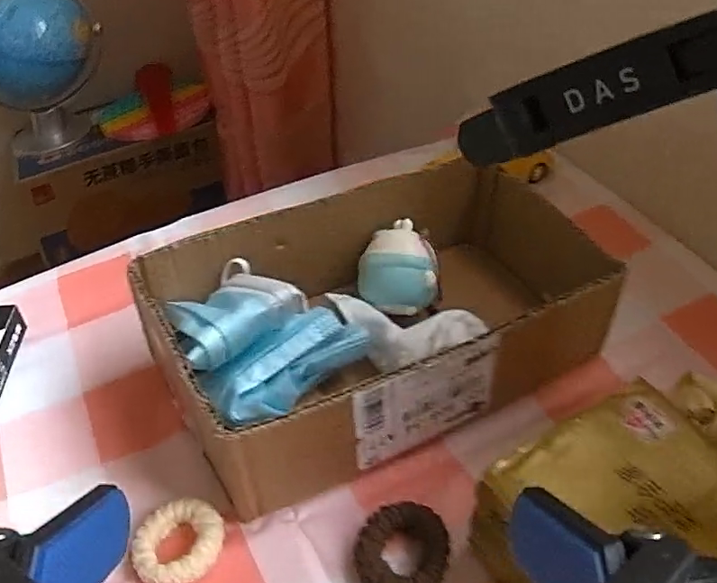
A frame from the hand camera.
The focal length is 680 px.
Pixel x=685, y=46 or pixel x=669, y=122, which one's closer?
pixel x=685, y=46
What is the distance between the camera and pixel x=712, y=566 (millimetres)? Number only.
82
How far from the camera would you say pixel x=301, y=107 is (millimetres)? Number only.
899
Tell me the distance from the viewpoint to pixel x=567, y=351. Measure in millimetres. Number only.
339
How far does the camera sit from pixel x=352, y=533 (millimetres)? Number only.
290
